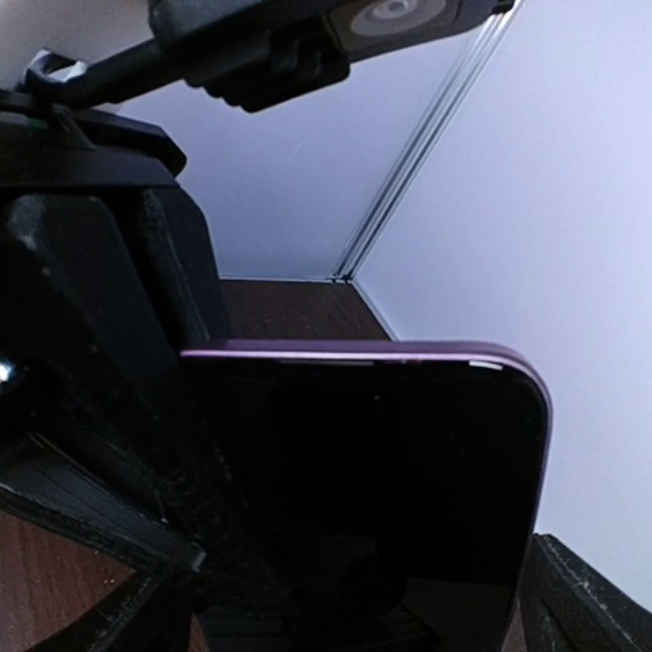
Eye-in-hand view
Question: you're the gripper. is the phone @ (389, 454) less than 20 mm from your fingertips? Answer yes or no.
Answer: No

